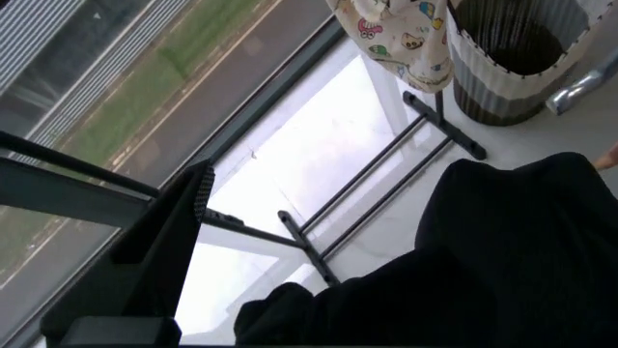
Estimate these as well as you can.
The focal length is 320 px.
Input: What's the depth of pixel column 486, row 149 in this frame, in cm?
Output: About 107.9 cm.
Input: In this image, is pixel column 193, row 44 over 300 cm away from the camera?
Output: No.
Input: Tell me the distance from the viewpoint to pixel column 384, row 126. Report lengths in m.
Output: About 1.218 m.
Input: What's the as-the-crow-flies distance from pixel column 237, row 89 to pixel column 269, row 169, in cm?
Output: About 40.1 cm.
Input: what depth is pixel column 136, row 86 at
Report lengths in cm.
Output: About 117.7 cm.
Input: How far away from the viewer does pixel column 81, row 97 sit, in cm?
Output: About 109.8 cm.
